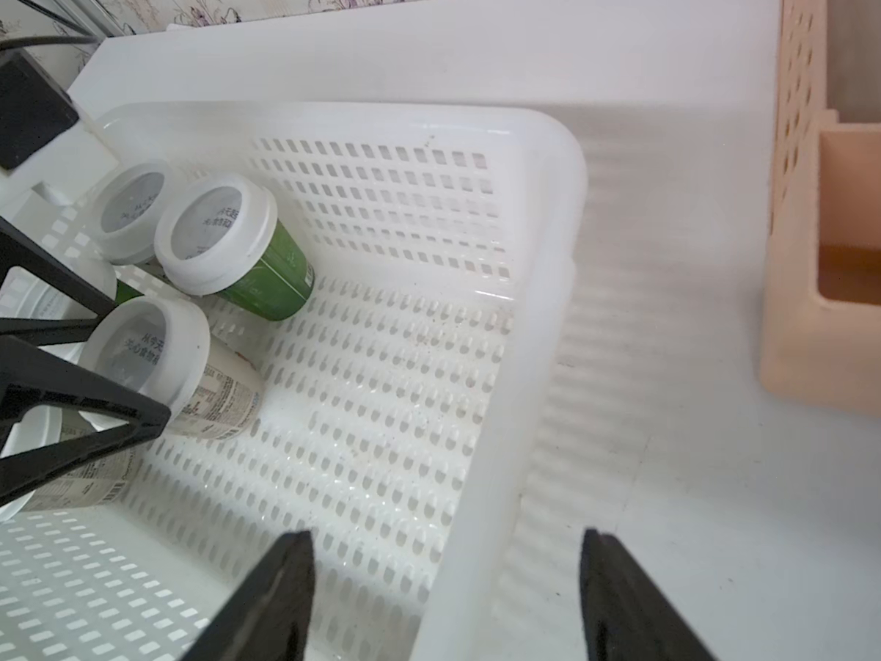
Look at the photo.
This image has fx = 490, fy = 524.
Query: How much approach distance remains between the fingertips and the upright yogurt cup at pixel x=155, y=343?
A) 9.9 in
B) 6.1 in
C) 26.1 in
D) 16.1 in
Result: B
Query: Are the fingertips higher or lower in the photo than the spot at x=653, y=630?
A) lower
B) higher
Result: B
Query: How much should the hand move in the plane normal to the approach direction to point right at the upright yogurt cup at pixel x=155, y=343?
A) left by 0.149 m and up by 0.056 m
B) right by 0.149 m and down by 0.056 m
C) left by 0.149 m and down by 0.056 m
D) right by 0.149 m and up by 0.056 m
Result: C
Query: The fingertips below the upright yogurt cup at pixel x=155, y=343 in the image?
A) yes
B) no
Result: A
